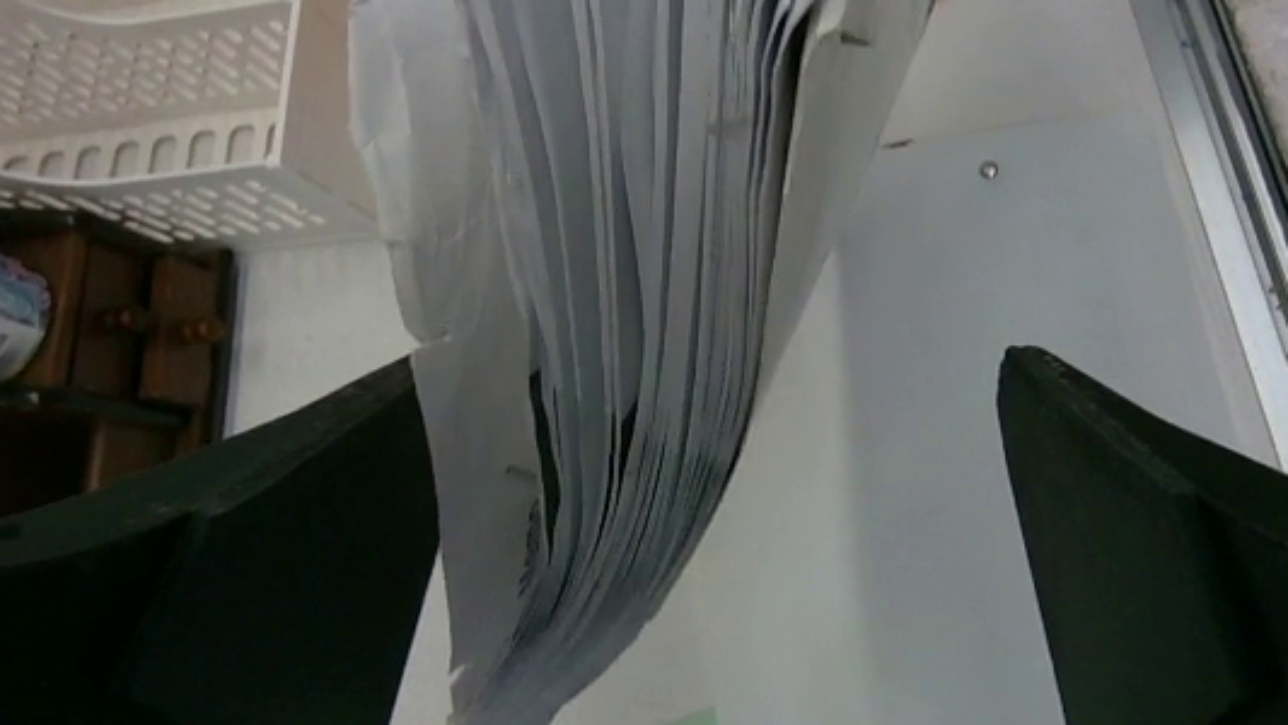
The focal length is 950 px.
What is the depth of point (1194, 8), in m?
0.43
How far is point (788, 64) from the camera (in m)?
0.11
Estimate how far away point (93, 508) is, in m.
0.08
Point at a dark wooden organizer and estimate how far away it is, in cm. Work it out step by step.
Position in the image: (122, 395)
Endpoints: (30, 364), (228, 364)
Apparent size = 228 − 30 = 198 px
True size ≈ 8.3 cm
Depth = focal length × true size / apparent size = 950 × 8.3 / 198 = 39.8 cm
